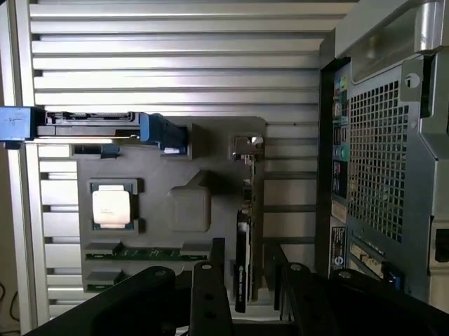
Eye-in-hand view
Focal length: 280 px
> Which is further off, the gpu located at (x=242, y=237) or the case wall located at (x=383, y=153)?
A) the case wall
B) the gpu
B
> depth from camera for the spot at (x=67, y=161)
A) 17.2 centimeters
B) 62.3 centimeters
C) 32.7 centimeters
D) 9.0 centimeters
C
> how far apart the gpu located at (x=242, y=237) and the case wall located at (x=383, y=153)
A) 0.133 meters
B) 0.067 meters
A
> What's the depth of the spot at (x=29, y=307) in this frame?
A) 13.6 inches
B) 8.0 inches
A
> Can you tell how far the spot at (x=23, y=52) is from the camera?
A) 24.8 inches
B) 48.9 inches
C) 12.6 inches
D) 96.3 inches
C
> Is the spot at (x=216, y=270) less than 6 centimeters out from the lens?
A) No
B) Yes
A
